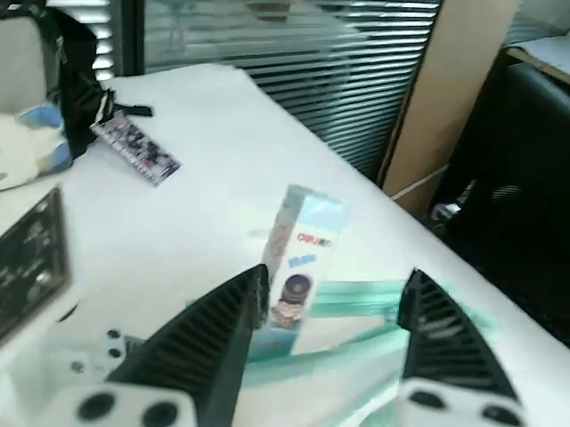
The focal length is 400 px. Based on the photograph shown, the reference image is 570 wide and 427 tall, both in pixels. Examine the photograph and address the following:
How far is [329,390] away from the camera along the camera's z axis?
0.340 m

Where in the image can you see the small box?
(298, 253)

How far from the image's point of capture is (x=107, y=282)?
1.189 ft

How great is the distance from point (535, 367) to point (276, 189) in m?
0.337

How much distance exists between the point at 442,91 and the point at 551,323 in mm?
690

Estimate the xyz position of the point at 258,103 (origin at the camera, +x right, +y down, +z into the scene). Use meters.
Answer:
(-0.055, -0.177, 0.644)

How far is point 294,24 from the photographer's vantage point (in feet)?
2.566

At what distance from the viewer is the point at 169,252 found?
40.1 centimetres

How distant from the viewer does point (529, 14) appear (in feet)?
3.845

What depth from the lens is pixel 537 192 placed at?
0.502 m

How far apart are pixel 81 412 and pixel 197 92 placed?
61.2 centimetres

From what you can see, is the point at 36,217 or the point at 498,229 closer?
the point at 36,217

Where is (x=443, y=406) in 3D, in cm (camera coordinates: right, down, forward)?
(2.8, 3.6, 7.5)

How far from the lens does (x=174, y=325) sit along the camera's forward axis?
0.331 feet

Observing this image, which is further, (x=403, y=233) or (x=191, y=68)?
(x=191, y=68)

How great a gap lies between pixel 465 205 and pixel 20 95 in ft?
2.032

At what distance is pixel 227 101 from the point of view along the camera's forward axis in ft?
2.064

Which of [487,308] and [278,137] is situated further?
[278,137]
